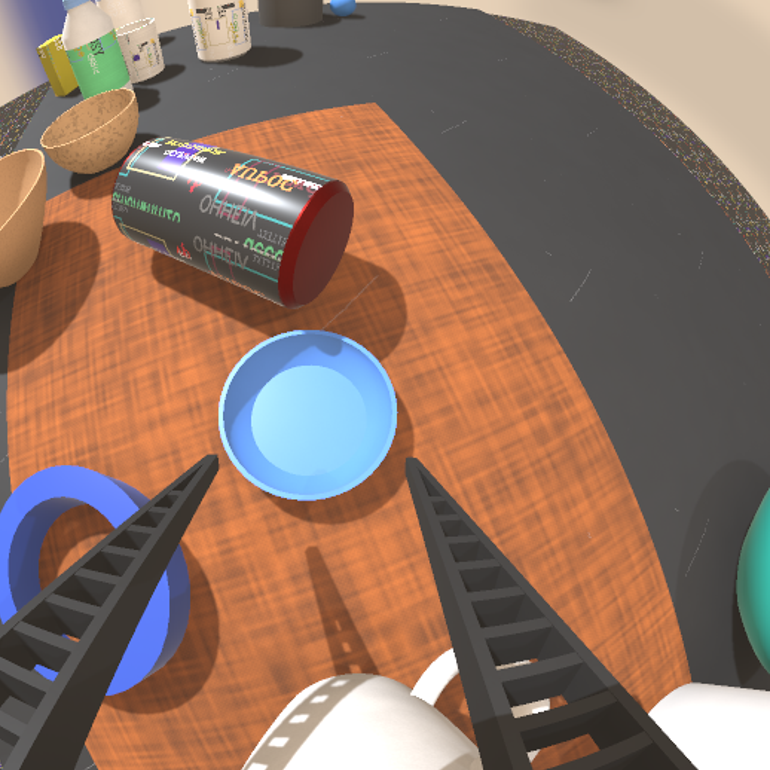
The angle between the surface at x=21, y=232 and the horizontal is 62°.
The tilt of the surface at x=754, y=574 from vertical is 34°.
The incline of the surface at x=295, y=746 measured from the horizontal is 87°.
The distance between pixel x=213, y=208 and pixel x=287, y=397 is 4 inches.
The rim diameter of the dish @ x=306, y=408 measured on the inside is 3 inches.
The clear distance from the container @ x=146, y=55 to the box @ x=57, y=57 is 4 inches.
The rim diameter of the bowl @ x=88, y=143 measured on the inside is 3 inches.
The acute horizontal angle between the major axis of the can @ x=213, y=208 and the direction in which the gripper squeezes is 27°.
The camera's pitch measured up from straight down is 23°.
